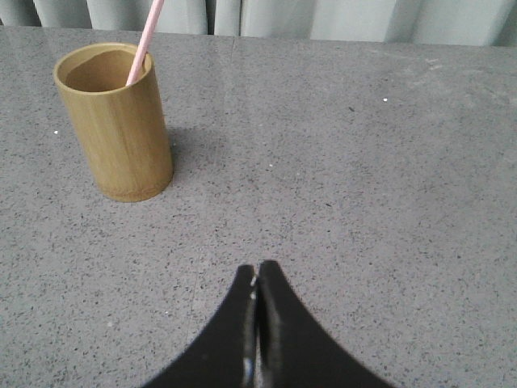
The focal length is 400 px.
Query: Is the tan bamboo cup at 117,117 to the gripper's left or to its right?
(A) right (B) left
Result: (B)
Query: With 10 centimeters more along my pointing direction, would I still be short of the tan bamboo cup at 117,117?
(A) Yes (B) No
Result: (A)
